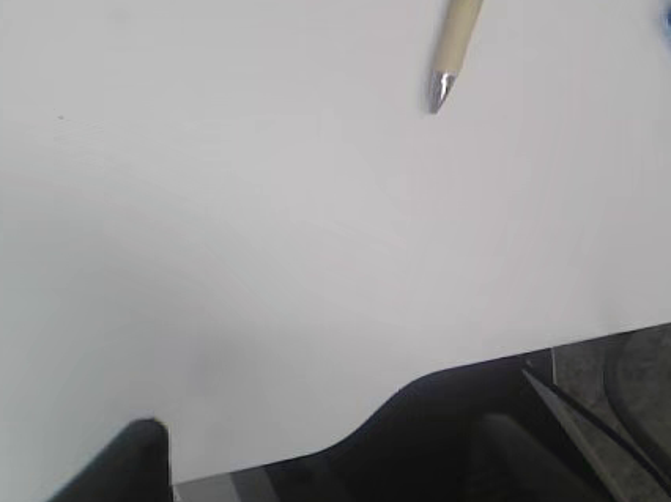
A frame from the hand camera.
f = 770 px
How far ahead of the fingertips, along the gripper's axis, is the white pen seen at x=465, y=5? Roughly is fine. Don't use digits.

Two hundred thirty-three millimetres.

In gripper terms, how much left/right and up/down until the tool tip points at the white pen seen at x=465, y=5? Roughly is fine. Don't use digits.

Right by sixty-one millimetres / up by sixty millimetres.

